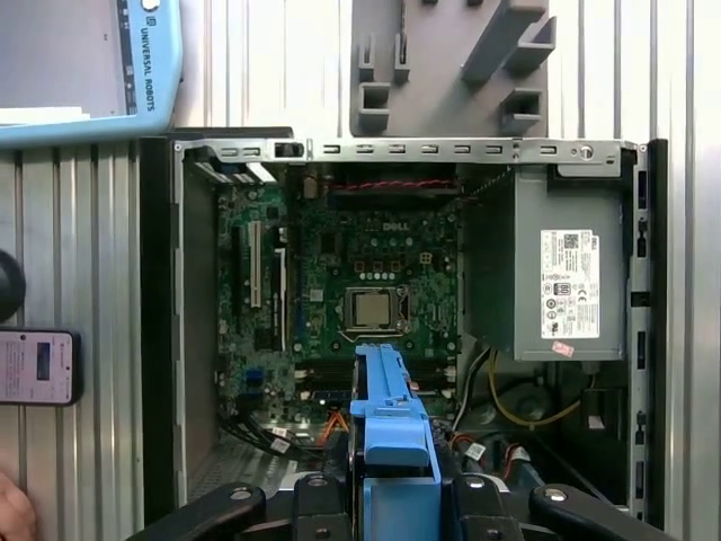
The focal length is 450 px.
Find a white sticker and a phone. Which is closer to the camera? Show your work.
White sticker: pixel (569, 250), depth ≈ 31.6 cm
Phone: pixel (38, 360), depth ≈ 45.3 cm
Comparison: 31.6 < 45.3
Closer to the camera: white sticker
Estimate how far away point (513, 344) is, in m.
0.319
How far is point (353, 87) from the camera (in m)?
0.457
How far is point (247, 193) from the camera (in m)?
0.451
